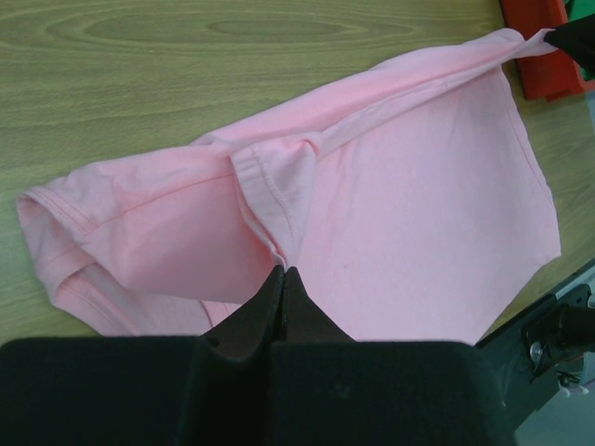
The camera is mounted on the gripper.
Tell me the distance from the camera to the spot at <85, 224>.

0.228 metres

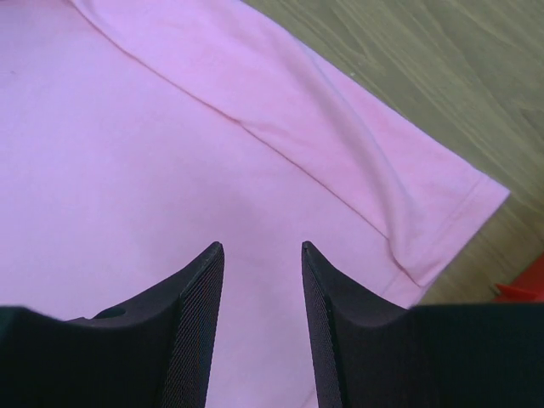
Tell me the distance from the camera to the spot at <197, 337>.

0.100 metres

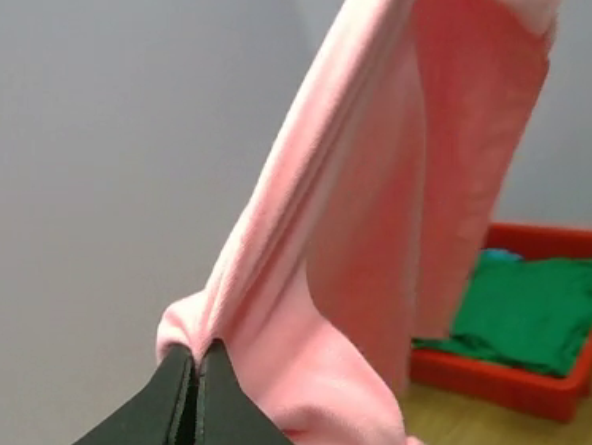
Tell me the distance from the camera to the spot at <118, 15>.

0.753 metres

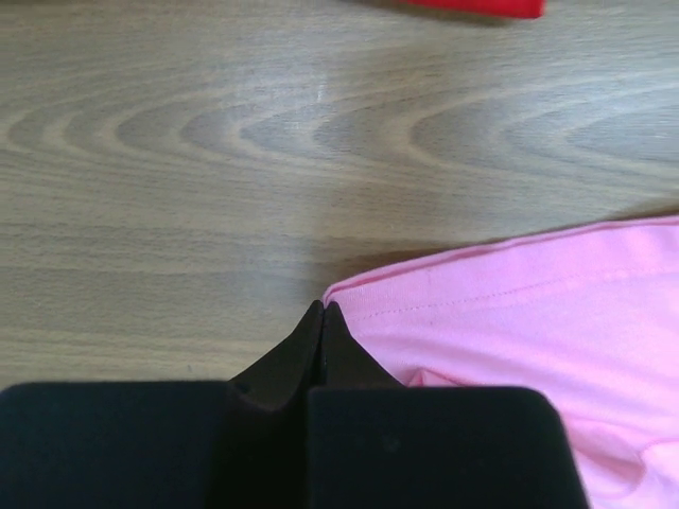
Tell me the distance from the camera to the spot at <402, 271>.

0.168 metres

